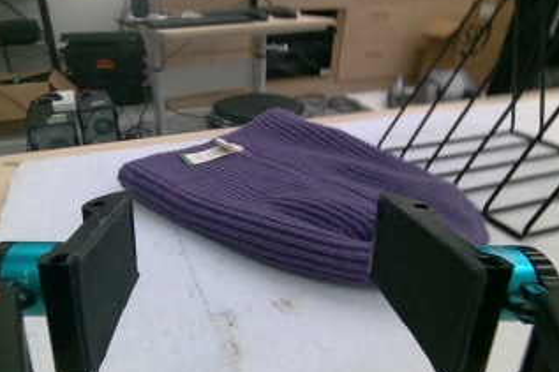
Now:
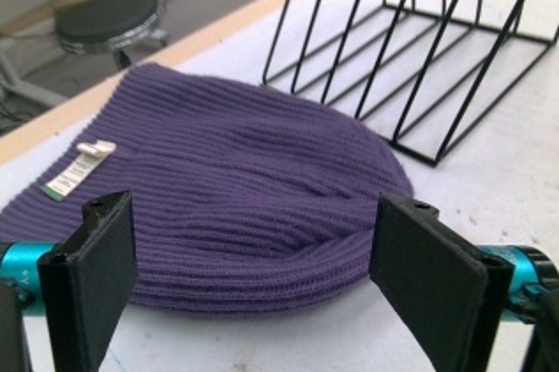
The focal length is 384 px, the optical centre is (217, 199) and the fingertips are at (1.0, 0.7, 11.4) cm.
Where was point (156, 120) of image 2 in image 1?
[279, 144]
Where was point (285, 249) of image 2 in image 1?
[354, 234]
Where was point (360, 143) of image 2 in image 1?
[448, 193]
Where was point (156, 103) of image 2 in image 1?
[283, 134]
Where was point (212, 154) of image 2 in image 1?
[317, 171]
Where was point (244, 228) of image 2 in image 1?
[326, 207]
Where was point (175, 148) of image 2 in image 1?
[289, 161]
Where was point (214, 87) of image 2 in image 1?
[335, 135]
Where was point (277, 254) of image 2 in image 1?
[347, 236]
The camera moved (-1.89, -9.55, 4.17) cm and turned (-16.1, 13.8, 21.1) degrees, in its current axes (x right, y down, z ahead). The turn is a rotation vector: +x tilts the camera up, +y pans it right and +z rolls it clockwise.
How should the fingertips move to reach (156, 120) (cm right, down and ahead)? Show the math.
Match in image 1: (279, 144)
Lens distortion: small
Corrected for the turn = (279, 144) rotated by (16.1, -13.8, -21.1) degrees = (142, 25)
Disparity in y = 25 − 120 = -95 px
Pixels from centre = 25 − 199 = -174 px
Depth = (focal length × move down − pixels from centre × move ahead) ÷ disparity = (384 × (-9.55) − (-174) × 4.17) ÷ (-95) = (-3667.2 − (-725.58)) ÷ (-95) = -2941.62 ÷ (-95) = 31.0 cm
Right of the camera = (x − centre x) × depth ÷ focal length = (156 − 217) × 31.0 ÷ 384 = -4.9 cm
Down from the camera = (y − centre y) × depth ÷ focal length = (120 − 199) × 31.0 ÷ 384 = -6.4 cm
Offset = (right, down, depth) − fingertips = (-4.9, -6.4, 31.0) − (1.0, 0.7, 11.4) = (-5.9, -7.1, 19.6) cm
Is that point where the fingertips would close? no
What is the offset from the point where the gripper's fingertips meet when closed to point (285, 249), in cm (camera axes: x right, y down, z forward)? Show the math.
Match in image 1: (354, 234)
Lens distortion: small
Corrected for the turn = (354, 234) rotated by (16.1, -13.8, -21.1) degrees = (244, 94)
Disparity in y = 94 − 249 = -155 px
Pixels from centre = 94 − 199 = -105 px
Depth = (focal length × move down − pixels from centre × move ahead) ÷ disparity = (384 × (-9.55) − (-105) × 4.17) ÷ (-155) = (-3667.2 − (-437.85)) ÷ (-155) = -3229.35 ÷ (-155) = 20.8 cm
Right of the camera = (x − centre x) × depth ÷ focal length = (285 − 217) × 20.8 ÷ 384 = 3.7 cm
Down from the camera = (y − centre y) × depth ÷ focal length = (249 − 199) × 20.8 ÷ 384 = 2.7 cm
Offset = (right, down, depth) − fingertips = (3.7, 2.7, 20.8) − (1.0, 0.7, 11.4) = (2.7, 2.0, 9.4) cm
Is that point where the fingertips would close? no
